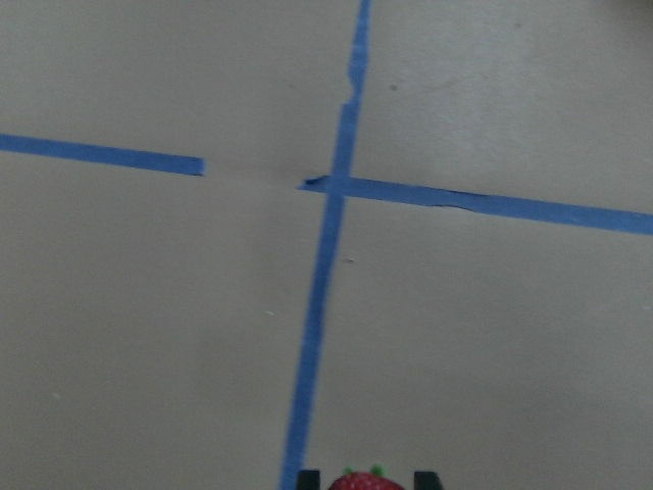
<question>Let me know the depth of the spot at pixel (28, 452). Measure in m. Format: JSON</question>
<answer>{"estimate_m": 0.244}</answer>
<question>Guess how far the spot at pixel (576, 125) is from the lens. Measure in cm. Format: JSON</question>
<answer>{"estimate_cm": 24.3}</answer>
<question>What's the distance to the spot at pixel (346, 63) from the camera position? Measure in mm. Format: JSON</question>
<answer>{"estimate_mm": 265}</answer>
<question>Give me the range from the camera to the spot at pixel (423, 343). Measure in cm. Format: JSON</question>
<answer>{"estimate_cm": 22.9}</answer>
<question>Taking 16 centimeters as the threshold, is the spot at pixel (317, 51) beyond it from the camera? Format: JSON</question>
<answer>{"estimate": true}</answer>
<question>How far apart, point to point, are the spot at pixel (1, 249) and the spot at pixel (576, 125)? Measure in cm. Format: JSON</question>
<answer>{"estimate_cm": 32.3}</answer>
